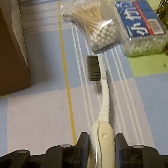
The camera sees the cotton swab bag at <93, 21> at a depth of 24 cm.
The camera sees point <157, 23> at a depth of 23 cm.
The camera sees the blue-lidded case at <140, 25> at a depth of 23 cm.
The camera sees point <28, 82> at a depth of 22 cm.
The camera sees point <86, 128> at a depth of 20 cm.
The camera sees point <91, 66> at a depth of 20 cm.
